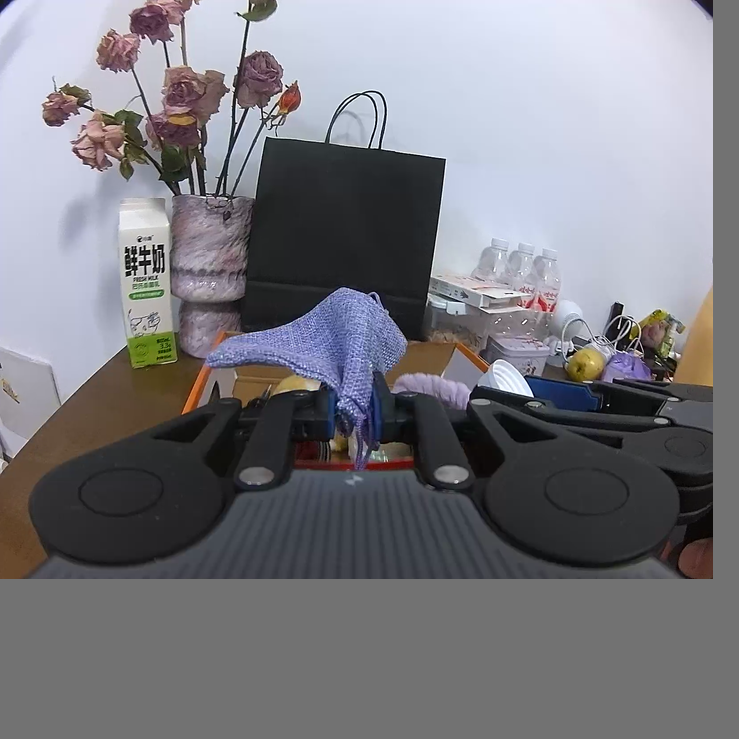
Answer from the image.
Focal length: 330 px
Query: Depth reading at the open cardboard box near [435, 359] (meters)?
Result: Around 0.467 m.
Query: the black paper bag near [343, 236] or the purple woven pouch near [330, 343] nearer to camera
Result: The purple woven pouch.
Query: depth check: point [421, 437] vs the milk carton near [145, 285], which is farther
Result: The milk carton near [145, 285].
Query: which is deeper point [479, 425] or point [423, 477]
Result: Point [479, 425].
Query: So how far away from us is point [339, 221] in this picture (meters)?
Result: Around 0.440 m.
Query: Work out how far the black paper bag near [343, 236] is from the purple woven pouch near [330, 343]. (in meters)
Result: Around 0.296 m.
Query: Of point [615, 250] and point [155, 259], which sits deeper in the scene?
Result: Point [615, 250].
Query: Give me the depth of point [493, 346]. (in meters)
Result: Around 0.525 m.
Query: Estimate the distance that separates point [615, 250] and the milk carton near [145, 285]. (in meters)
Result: Around 0.942 m.
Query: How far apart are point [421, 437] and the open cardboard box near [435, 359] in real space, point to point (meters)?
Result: Around 0.407 m.
